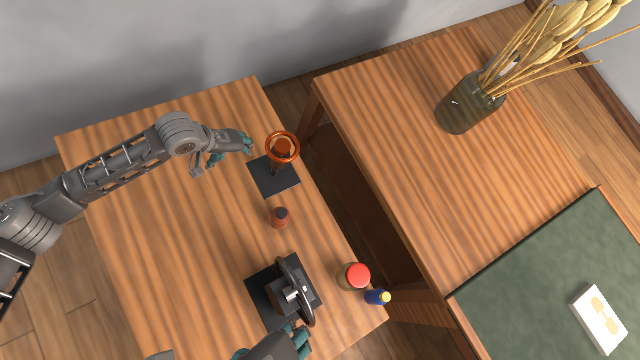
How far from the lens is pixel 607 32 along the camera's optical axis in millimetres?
2843

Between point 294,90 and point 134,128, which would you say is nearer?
point 134,128

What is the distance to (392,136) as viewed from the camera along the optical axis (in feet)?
4.797

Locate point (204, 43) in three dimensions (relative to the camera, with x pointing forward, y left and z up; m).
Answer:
(1.597, 0.554, 0.655)

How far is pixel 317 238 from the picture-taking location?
123.0 cm

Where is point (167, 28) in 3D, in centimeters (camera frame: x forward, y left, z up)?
(141.1, 64.6, 64.2)

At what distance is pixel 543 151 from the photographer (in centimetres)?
165.2

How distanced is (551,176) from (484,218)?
0.481m

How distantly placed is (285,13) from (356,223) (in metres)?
1.147

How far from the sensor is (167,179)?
117.0 cm

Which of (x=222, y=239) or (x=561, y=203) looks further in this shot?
(x=561, y=203)

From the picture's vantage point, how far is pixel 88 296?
5.262 ft

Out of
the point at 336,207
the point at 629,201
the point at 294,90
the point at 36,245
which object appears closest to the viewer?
the point at 36,245

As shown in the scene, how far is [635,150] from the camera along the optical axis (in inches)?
114.85

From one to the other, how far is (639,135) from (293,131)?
118.78 inches

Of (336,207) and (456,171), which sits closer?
(456,171)

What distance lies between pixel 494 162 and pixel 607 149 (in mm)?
2083

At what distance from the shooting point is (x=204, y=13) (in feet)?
4.718

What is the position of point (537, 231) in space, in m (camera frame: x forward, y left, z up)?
(1.450, -0.947, -0.224)

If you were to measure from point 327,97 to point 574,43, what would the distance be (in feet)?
2.920

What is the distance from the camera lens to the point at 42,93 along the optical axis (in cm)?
138.8

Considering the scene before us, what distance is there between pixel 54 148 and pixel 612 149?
4.043m

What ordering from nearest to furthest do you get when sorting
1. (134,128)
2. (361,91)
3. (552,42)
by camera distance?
(552,42) < (134,128) < (361,91)
